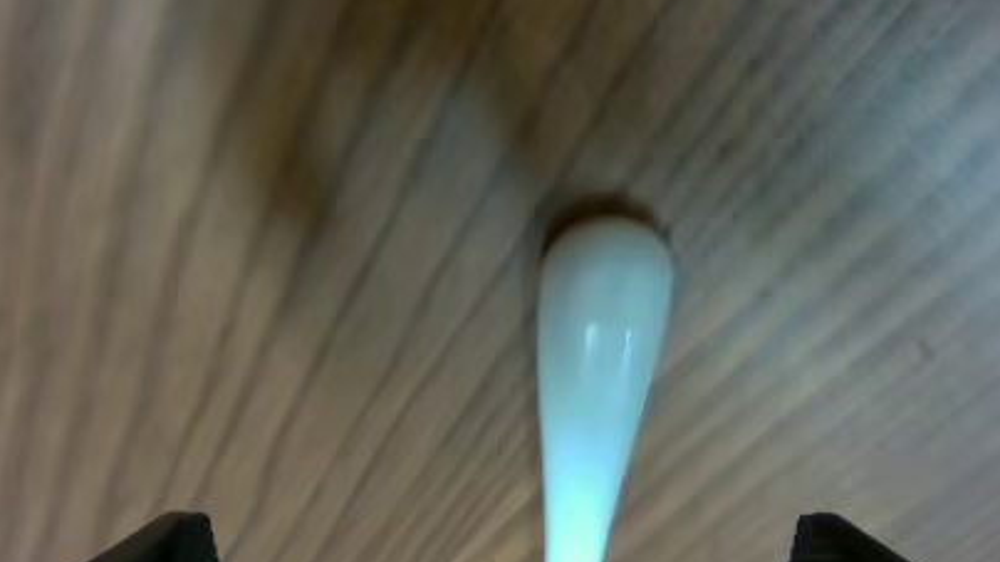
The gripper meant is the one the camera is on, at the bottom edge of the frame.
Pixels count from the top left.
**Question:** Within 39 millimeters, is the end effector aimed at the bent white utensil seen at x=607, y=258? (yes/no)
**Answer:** Yes

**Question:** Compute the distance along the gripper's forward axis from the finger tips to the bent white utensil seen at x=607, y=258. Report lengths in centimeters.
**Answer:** 4.9

